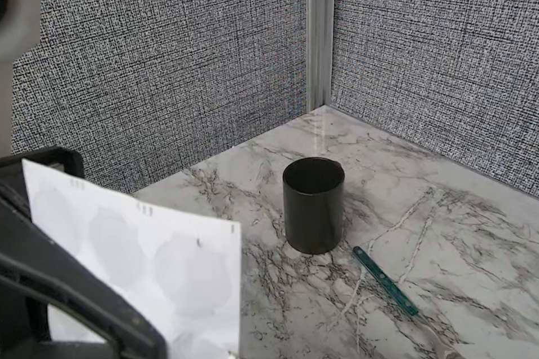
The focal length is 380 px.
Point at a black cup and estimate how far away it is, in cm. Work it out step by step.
Pixel: (312, 178)
Edge pixels: (284, 205), (342, 205)
Apparent span = 342 - 284 = 58 px
Real span ≈ 7.5 cm
Distance = focal length * real span / apparent span = 380 * 7.5 / 58 = 49.1 cm
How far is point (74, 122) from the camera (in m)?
0.66
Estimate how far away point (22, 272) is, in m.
0.11
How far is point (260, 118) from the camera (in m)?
0.88
